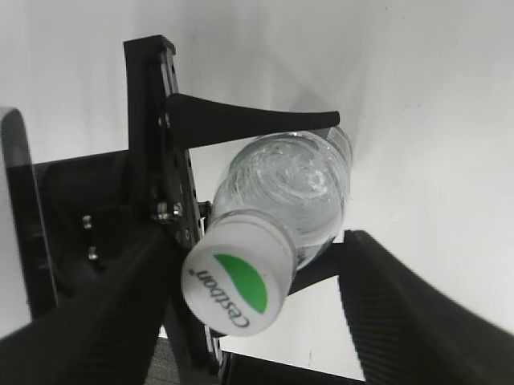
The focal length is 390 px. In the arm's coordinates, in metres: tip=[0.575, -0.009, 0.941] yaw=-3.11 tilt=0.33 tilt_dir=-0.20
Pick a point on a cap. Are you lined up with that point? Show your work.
Cap: pixel (238, 276)
Spot straight below the gripper: (255, 260)
Offset right in the image ≈ -0.001 m
Offset up in the image ≈ 0.002 m
Image right, in the arm's axes = (cos(yaw), sin(yaw)) = (cos(-3.11), sin(-3.11)) = (-1.000, -0.032)
Image up, in the arm's axes = (-sin(yaw), cos(yaw)) = (0.032, -1.000)
Move = offset right · image right + offset up · image up = -0.001 · (-1.000, -0.032) + 0.002 · (0.032, -1.000) = (0.001, -0.002) m
New position = tip + move = (0.575, -0.009) + (0.001, -0.002) = (0.576, -0.011) m
Length of the move = √(0.001² + (-0.002)²) = 0.002 m
Lined up (within 0.02 m)? 0.002 < 0.02, so yes
